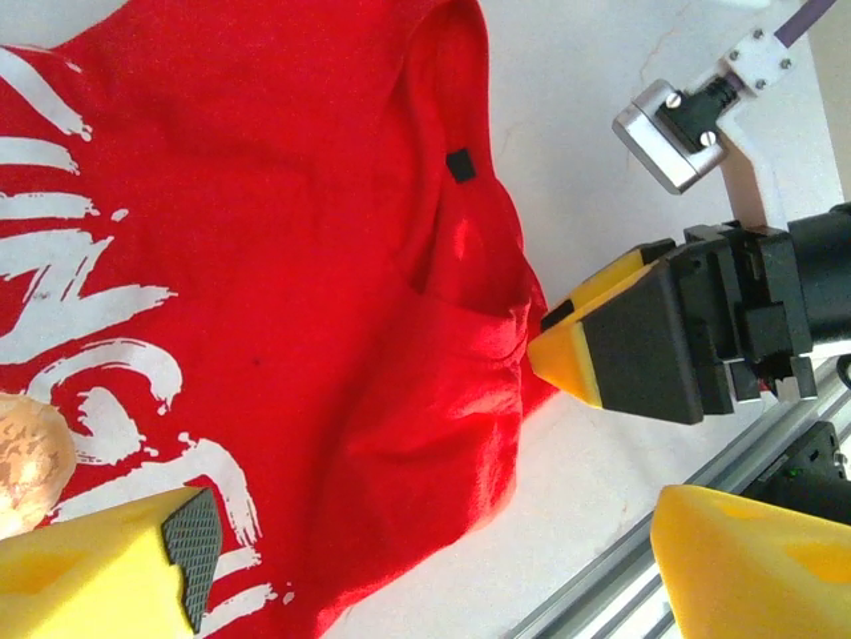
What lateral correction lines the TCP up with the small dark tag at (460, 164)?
right by 1.4 centimetres

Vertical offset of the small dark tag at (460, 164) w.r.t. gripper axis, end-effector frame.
up by 2.9 centimetres

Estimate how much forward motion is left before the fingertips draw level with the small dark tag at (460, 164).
19.5 centimetres

